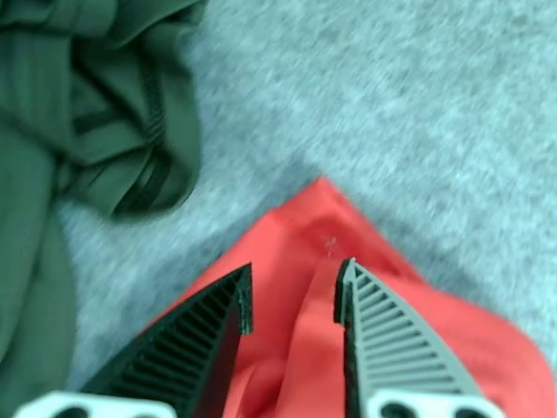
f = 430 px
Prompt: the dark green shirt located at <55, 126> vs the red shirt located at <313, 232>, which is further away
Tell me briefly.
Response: the red shirt

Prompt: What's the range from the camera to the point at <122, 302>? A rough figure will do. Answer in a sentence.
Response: Its depth is about 160 mm.

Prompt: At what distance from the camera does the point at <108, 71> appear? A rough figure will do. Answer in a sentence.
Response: That's 147 mm.

